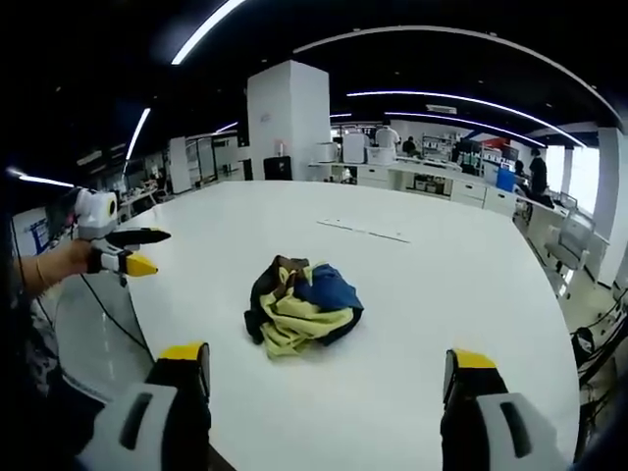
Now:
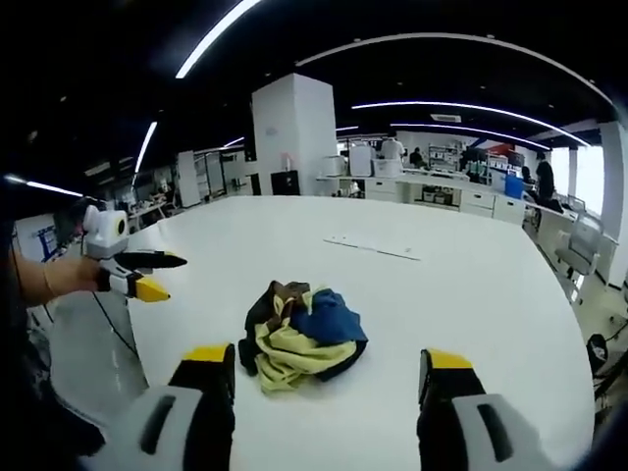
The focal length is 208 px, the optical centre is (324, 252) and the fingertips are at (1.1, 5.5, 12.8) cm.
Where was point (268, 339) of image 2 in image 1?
[275, 306]
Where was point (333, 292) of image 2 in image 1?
[330, 267]
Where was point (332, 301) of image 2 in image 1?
[331, 273]
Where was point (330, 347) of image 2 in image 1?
[331, 313]
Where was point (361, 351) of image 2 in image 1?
[358, 319]
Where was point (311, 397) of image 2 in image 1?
[313, 361]
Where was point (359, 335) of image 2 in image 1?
[356, 303]
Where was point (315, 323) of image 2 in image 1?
[316, 292]
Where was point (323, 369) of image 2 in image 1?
[325, 333]
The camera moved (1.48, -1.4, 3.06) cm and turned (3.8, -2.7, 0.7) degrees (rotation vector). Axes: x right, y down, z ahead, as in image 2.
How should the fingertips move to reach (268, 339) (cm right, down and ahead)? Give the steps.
Same point in image 1: (275, 306)
Lens distortion: too large to triangulate
Depth ≈ 22.3 cm
Right of the camera ≈ -6.6 cm
Down from the camera ≈ 10.1 cm
From the fingertips = (right, down, depth) − fingertips = (-6.6, 10.1, 22.3) − (1.1, 5.5, 12.8) = (-7.7, 4.6, 9.5) cm
Is that point where the fingertips would close? no
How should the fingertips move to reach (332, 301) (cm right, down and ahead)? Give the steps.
Same point in image 1: (331, 273)
Lens distortion: too large to triangulate
Depth ≈ 25.4 cm
Right of the camera = (x − centre x) × depth / focal length = (332 − 324) × 25.4 / 208 = 1.0 cm
Down from the camera = (y − centre y) × depth / focal length = (301 − 252) × 25.4 / 208 = 6.0 cm
From the fingertips = (right, down, depth) − fingertips = (1.0, 6.0, 25.4) − (1.1, 5.5, 12.8) = (-0.1, 0.5, 12.6) cm
Is that point where the fingertips would close? no
